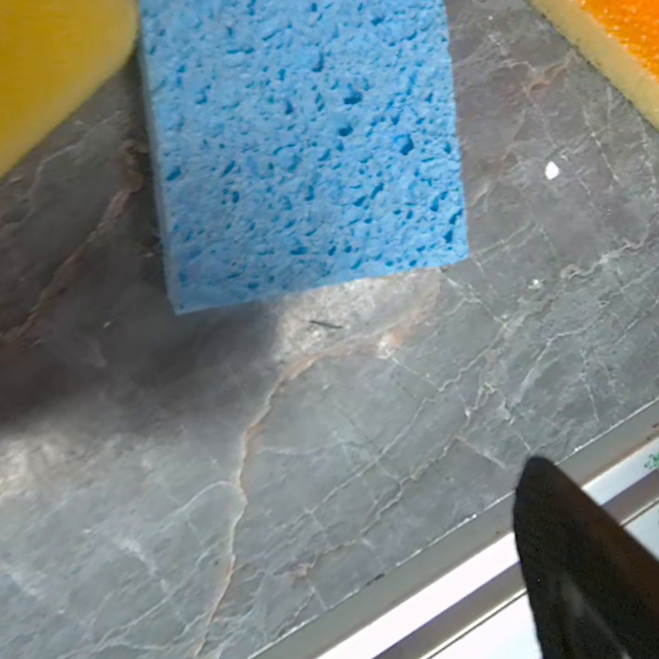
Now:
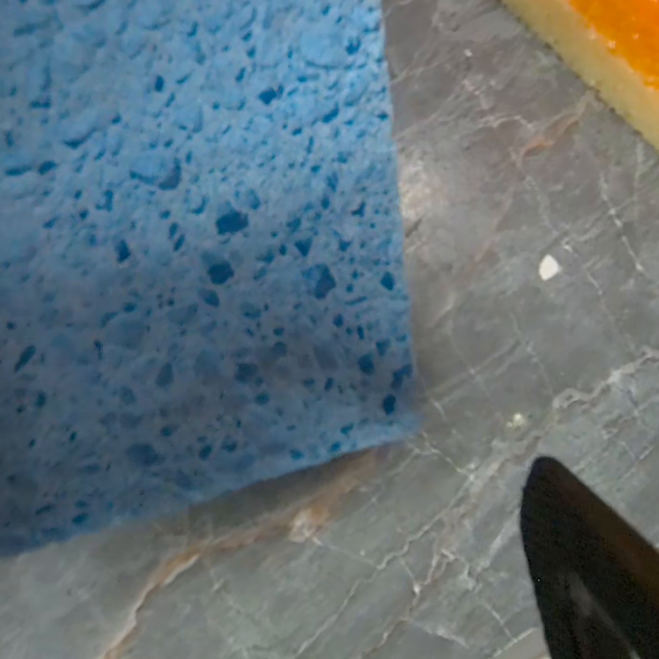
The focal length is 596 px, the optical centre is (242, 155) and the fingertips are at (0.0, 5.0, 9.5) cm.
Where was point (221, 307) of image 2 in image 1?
[345, 153]
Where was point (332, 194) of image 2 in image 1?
[412, 86]
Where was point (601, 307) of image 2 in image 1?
[591, 204]
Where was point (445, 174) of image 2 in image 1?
[479, 97]
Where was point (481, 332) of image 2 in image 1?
[507, 213]
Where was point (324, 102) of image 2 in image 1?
[408, 28]
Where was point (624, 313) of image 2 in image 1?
[607, 210]
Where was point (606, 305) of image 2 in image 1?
[594, 203]
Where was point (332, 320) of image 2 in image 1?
[412, 171]
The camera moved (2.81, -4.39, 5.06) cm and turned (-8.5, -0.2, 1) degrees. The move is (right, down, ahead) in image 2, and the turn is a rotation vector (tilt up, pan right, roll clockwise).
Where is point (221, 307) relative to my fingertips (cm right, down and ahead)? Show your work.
In image 1: (345, 153)
Lens distortion: small
With the camera's turn undone = (345, 153) rotated by (8.5, 0.2, -1) degrees = (348, 62)
Parallax in y = 62 - 307 = -245 px
Pixels from centre = 62 - 155 = -93 px
Depth = (focal length · move down - pixels from centre · move ahead) / parallax = (596 · (-4.39) - (-93) · 5.06) / (-245) = (-2616.44 - (-470.58)) / (-245) = -2145.86 / (-245) = 8.8 cm
Right of the camera = (x - centre x) · depth / focal length = (221 - 242) · 8.8 / 596 = -0.3 cm
Down from the camera = (y - centre y) · depth / focal length = (307 - 155) · 8.8 / 596 = 2.2 cm
From the fingertips = (right, down, depth) - fingertips = (-0.3, 2.2, 8.8) - (0.0, 5.0, 9.5) = (-0.3, -2.8, -0.7) cm
Would closing now pinch that exact spot? no
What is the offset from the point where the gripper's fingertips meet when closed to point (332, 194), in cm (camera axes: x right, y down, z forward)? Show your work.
In image 1: (412, 86)
Lens distortion: small
With the camera's turn undone = (412, 86) rotated by (8.5, 0.2, -1) degrees = (417, -9)
Parallax in y = -9 - 194 = -203 px
Pixels from centre = -9 - 155 = -164 px
Depth = (focal length · move down - pixels from centre · move ahead) / parallax = (596 · (-4.39) - (-164) · 5.06) / (-203) = (-2616.44 - (-829.84)) / (-203) = -1786.6 / (-203) = 8.8 cm
Right of the camera = (x - centre x) · depth / focal length = (332 - 242) · 8.8 / 596 = 1.3 cm
Down from the camera = (y - centre y) · depth / focal length = (194 - 155) · 8.8 / 596 = 0.6 cm
From the fingertips = (right, down, depth) - fingertips = (1.3, 0.6, 8.8) - (0.0, 5.0, 9.5) = (1.3, -4.4, -0.7) cm
Would closing now pinch that exact spot? no
